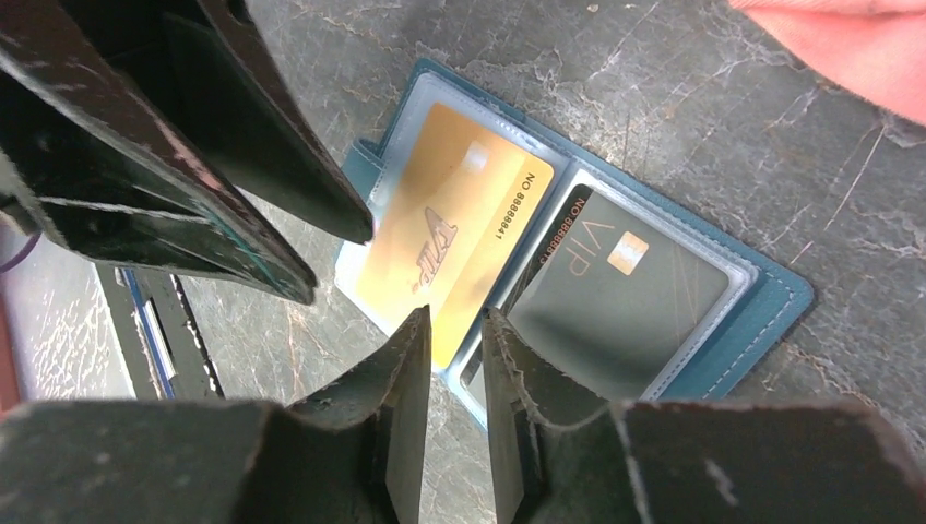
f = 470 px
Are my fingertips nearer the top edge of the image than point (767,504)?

Yes.

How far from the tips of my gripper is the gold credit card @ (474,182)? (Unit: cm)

The gold credit card @ (474,182) sits 5 centimetres from the gripper's fingertips.

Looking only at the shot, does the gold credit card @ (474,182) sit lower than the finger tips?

No.

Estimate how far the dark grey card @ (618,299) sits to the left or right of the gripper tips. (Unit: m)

The side-to-side move that centers the gripper on the dark grey card @ (618,299) is 0.05 metres right.

